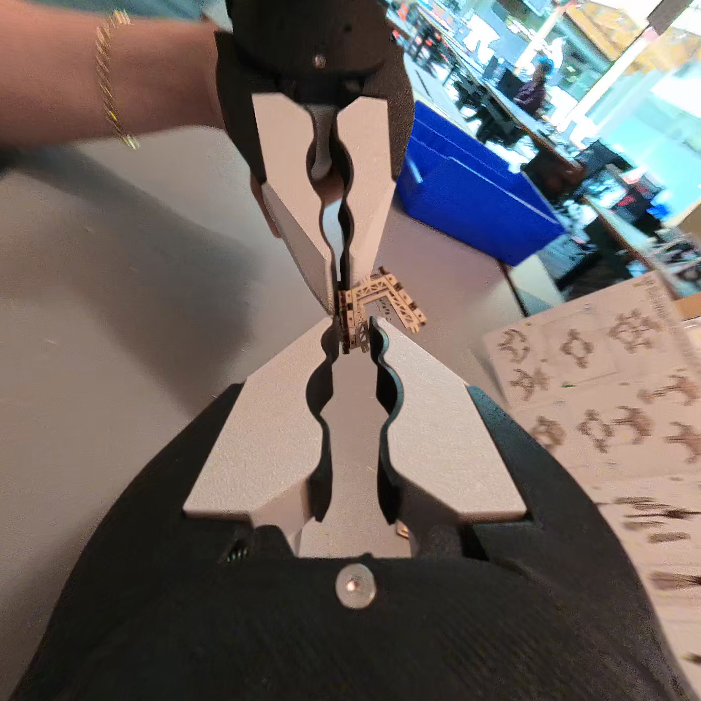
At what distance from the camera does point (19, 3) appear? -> 203 millimeters
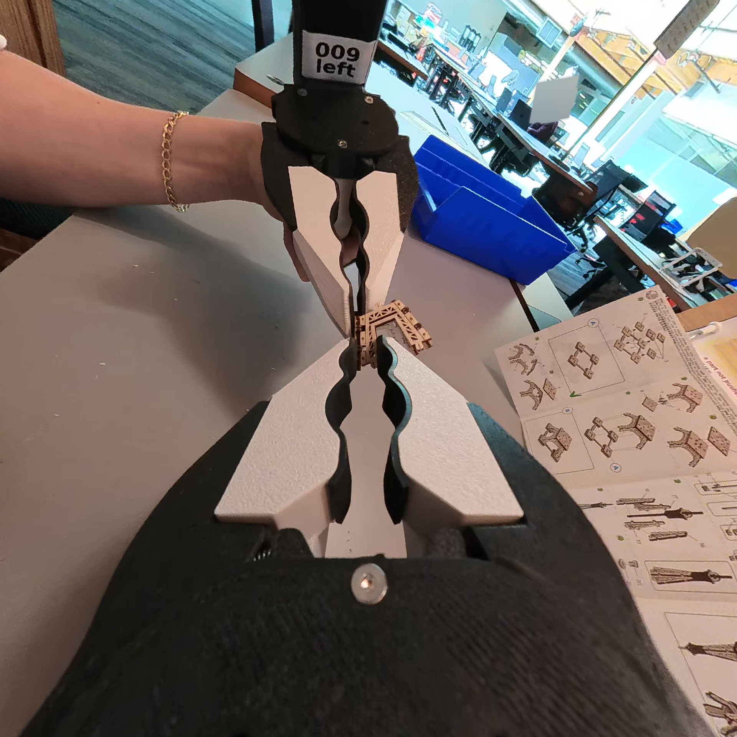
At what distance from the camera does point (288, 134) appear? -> 170 millimeters
